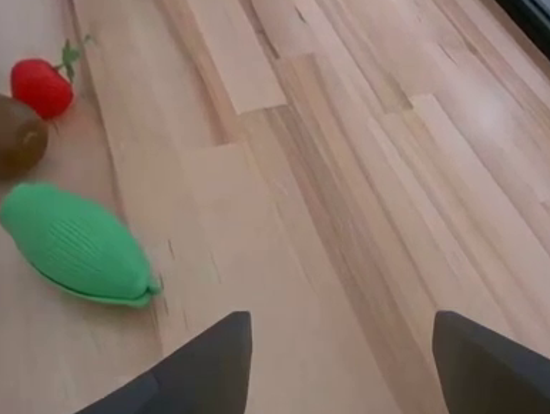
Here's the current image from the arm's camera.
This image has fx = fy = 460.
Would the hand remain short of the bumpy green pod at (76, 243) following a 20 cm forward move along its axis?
No

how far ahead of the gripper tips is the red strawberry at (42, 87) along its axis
Approx. 0.225 m

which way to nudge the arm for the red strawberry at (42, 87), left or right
Left

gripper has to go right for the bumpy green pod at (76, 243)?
No

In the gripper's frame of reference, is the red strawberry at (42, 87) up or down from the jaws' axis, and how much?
0.048 m up

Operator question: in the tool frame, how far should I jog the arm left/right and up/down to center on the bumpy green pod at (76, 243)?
0.128 m left, then 0.026 m down

